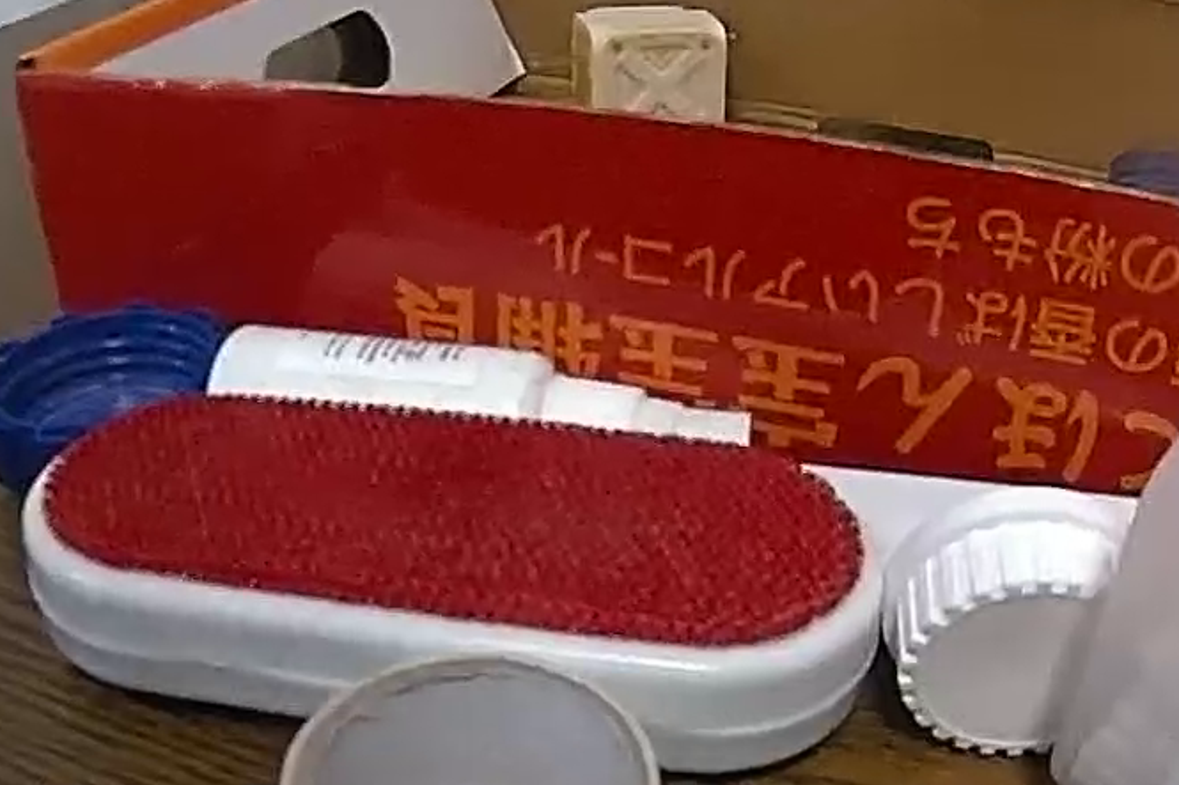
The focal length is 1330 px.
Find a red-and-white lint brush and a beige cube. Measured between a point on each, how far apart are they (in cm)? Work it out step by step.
Red-and-white lint brush: at (451, 539), depth ~ 19.2 cm
Beige cube: at (651, 55), depth ~ 39.1 cm
Gap across the image ~ 15.6 cm
Depth gap = 39.1 - 19.2 = 19.9 cm
Distance = sqrt(gap across the image**2 + depth gap**2) = sqrt(15.6**2 + 19.9**2) = 25.3 cm
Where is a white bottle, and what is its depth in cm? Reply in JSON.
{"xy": [398, 371], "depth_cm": 23.3}
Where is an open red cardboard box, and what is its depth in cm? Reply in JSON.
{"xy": [648, 218], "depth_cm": 22.4}
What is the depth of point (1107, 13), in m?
0.363
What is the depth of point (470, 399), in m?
0.226
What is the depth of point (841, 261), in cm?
21.5
